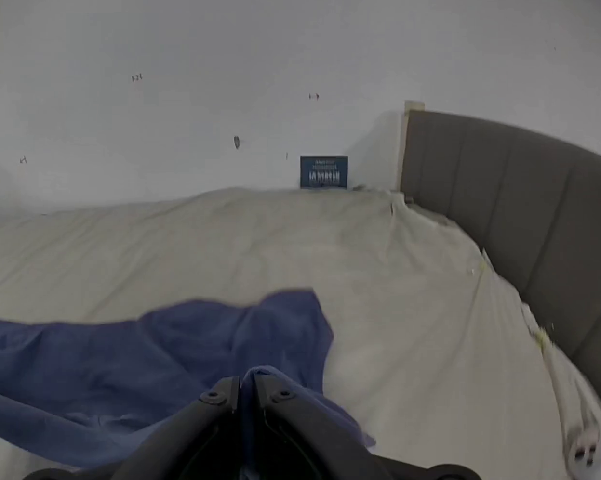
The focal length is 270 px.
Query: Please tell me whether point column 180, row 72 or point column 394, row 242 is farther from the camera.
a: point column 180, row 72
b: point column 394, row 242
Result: a
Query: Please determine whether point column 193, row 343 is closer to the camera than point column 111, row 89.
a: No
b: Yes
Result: b
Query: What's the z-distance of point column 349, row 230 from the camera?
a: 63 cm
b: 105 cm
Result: a
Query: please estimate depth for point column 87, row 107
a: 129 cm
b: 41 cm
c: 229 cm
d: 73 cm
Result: d
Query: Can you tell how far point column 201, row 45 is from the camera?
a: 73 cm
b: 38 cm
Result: a
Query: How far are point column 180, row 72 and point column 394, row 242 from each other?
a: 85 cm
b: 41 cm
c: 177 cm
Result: a
